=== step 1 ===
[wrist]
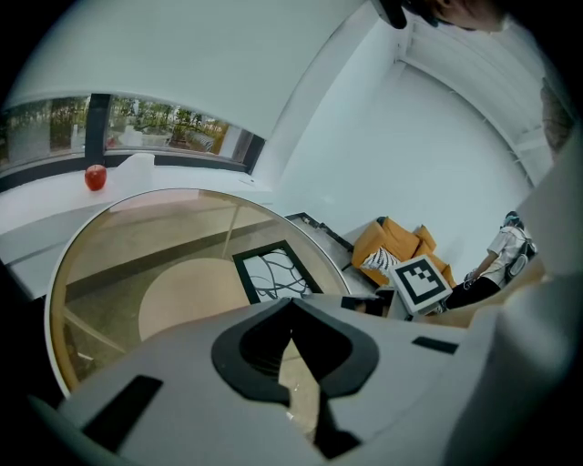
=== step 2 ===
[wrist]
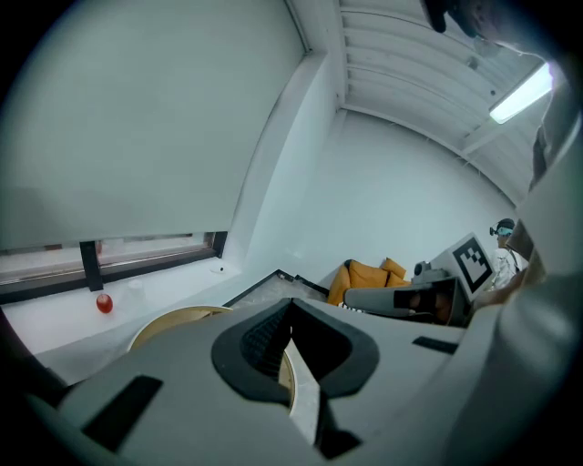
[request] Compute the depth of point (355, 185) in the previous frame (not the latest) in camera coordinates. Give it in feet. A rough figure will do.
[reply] 5ft.
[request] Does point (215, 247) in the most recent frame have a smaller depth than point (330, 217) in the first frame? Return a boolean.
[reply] True
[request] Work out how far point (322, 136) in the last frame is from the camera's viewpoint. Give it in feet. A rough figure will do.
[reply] 5ft.
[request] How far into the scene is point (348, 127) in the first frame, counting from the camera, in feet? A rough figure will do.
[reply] 4ft.
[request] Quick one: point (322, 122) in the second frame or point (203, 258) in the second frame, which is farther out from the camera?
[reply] Point (322, 122) in the second frame.
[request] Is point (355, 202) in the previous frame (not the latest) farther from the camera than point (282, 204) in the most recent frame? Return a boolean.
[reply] True
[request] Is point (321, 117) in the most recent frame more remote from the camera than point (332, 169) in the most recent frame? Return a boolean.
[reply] False
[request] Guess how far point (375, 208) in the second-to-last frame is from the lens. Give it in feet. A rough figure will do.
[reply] 5ft.
